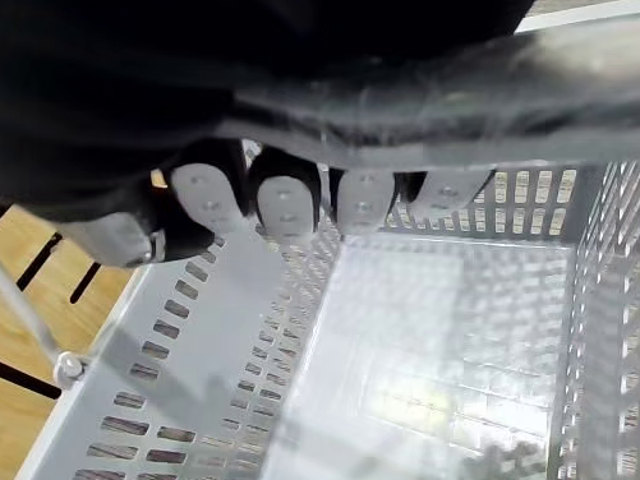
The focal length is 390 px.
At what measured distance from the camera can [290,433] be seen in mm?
327

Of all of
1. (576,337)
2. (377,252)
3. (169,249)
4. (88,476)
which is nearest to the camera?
(169,249)

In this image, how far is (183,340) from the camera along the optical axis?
239 millimetres

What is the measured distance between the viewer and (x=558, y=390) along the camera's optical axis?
28.3 centimetres

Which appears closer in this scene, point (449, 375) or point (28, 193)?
point (28, 193)

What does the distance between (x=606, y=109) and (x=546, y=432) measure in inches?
11.53

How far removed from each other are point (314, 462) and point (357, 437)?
0.040 metres

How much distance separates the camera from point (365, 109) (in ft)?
0.194

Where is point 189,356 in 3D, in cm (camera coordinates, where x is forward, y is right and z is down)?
(24.5, -8.5, 7.6)

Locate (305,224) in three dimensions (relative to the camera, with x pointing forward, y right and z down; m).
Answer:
(0.099, -0.004, -0.004)

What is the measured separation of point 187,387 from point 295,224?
0.639ft

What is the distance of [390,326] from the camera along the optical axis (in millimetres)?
347

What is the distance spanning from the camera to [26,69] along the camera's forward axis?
0.046 m

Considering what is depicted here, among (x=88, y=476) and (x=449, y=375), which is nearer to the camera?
(x=88, y=476)

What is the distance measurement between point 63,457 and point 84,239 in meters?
0.163

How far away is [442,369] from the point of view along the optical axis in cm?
31.6

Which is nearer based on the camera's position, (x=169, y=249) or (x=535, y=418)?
(x=169, y=249)

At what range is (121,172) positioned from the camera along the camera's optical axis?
0.066 m

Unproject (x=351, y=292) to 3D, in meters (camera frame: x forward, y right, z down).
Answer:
(0.375, 0.030, 0.051)

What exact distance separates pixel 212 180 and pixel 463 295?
11.84 inches

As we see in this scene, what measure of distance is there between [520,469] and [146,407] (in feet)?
0.815

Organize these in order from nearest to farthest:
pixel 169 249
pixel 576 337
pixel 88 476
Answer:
pixel 169 249 → pixel 88 476 → pixel 576 337

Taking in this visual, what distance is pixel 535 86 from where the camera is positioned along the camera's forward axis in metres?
0.053
